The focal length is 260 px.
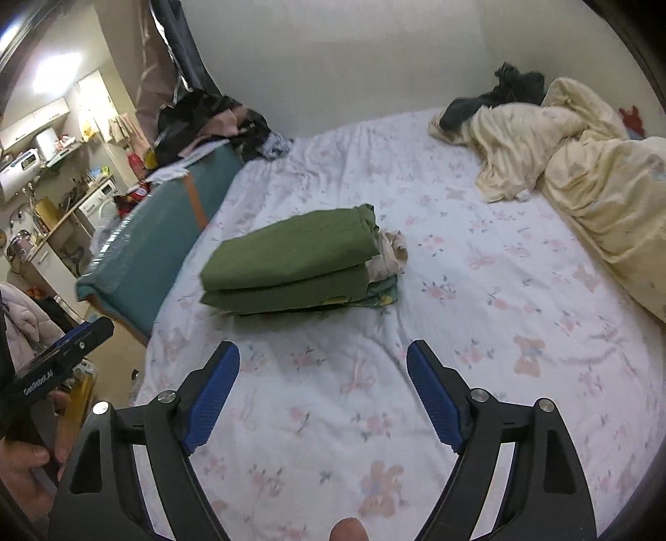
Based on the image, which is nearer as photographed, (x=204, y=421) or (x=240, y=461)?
(x=204, y=421)

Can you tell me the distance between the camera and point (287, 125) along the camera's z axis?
1230 millimetres

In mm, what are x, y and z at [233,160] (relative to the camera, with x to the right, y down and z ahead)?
(-394, -507, 995)

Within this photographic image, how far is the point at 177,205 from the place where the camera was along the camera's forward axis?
0.62 meters

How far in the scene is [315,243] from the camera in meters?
0.34

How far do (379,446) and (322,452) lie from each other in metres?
0.07

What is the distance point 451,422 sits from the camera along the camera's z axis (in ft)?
0.21

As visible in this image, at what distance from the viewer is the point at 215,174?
84.1cm

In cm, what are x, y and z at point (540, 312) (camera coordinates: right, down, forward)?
(32.6, 5.4, 28.1)

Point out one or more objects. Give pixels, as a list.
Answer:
- crumpled cream blanket (582, 166)

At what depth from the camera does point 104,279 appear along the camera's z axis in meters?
0.36

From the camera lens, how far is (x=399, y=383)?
12.08 inches

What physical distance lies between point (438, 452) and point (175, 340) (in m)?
0.49

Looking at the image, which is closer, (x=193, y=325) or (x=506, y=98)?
(x=193, y=325)

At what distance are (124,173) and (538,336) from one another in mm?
3343

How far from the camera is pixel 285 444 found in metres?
0.29

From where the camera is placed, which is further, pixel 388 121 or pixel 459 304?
pixel 388 121

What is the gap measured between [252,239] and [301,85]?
3.729 feet
